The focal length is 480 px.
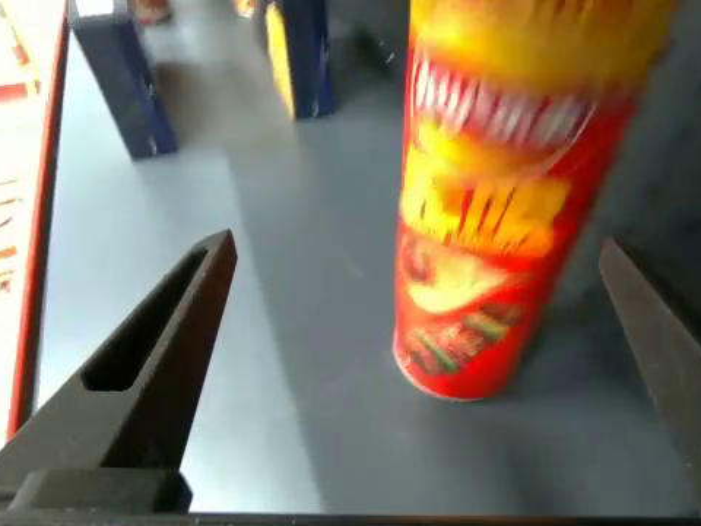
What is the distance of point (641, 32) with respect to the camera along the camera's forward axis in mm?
111

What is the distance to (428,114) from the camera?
0.146 m

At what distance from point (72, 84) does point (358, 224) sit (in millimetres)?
314

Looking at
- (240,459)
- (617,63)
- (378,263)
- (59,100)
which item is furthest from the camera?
(59,100)

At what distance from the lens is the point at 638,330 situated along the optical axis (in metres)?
0.098

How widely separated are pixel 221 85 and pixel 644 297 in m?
0.433

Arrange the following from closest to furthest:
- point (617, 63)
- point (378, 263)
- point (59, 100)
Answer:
1. point (617, 63)
2. point (378, 263)
3. point (59, 100)

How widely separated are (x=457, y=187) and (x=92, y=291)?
25.7 cm

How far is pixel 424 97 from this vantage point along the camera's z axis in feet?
0.473

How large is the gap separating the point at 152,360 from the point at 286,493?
0.562ft

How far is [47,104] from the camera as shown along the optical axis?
42.8 centimetres

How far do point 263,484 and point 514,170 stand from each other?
18.5cm

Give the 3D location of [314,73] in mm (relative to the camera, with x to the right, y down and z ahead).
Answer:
(-27, -150, 383)

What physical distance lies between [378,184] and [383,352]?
14.4cm

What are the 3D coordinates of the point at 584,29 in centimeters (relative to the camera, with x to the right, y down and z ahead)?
(5.6, -5.6, 10.9)

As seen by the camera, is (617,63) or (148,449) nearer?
(148,449)

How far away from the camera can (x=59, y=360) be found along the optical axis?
281mm

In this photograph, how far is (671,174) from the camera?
0.649 feet

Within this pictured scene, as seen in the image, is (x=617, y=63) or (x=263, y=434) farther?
(x=263, y=434)

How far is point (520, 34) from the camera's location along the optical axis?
113mm

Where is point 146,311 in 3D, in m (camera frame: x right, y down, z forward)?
(-0.038, 0.009, 0.095)

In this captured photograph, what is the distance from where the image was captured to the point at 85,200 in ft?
1.212

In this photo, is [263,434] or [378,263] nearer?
[263,434]
